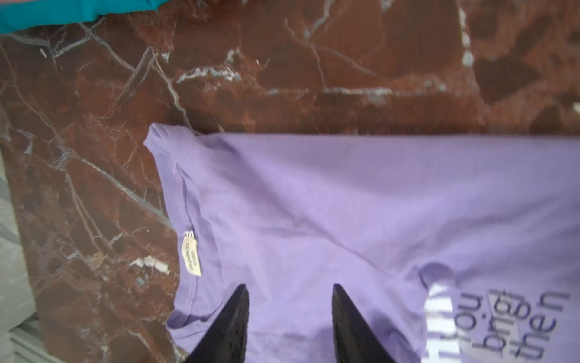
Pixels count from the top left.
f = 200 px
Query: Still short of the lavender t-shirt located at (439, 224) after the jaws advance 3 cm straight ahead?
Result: yes
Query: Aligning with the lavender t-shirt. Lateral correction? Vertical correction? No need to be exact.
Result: 10 cm to the right / 0 cm up
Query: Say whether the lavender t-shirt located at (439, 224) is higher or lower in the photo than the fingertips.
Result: higher
